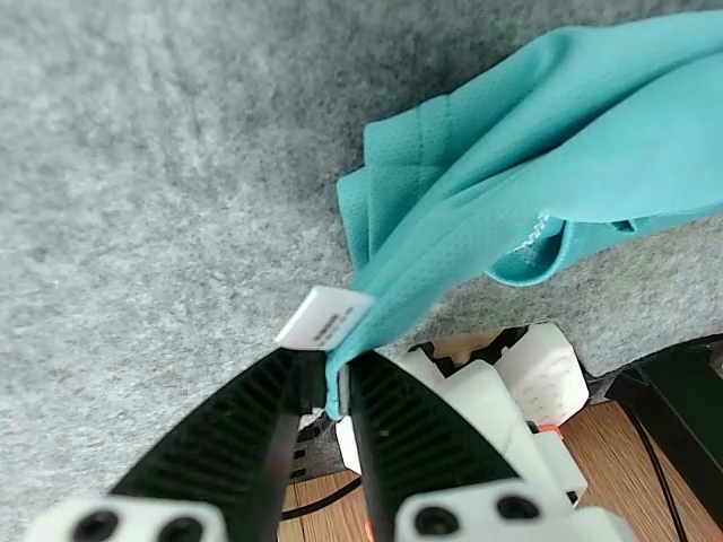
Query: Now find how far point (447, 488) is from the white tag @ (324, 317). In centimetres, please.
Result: 4.3
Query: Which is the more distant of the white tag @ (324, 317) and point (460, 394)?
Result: point (460, 394)
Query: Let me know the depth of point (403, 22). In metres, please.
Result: 0.113
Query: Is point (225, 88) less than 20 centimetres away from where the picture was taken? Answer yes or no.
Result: yes
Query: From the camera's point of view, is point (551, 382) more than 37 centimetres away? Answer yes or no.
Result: no
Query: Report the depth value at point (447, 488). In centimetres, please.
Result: 8.0
